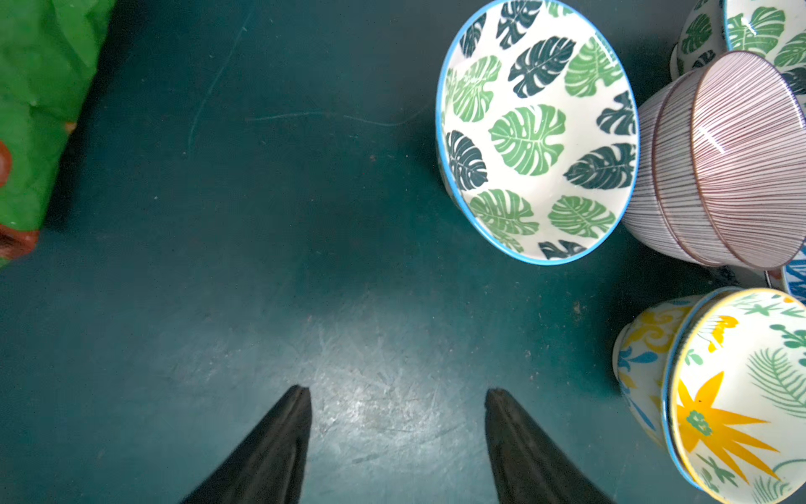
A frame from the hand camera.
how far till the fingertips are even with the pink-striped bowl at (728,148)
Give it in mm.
Around 136 millimeters forward.

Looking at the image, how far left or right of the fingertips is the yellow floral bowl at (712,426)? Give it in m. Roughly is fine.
My estimate is 0.22 meters right.

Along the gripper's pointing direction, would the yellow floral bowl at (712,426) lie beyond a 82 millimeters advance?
No

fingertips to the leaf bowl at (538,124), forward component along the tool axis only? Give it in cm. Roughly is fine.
13 centimeters from the fingertips.

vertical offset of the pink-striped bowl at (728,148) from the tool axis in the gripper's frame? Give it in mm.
You'd move 56 millimeters up.

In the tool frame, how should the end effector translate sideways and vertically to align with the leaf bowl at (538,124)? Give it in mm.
It's 90 millimeters right and 70 millimeters up.

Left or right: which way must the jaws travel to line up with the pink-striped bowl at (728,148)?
From what I can see, right.

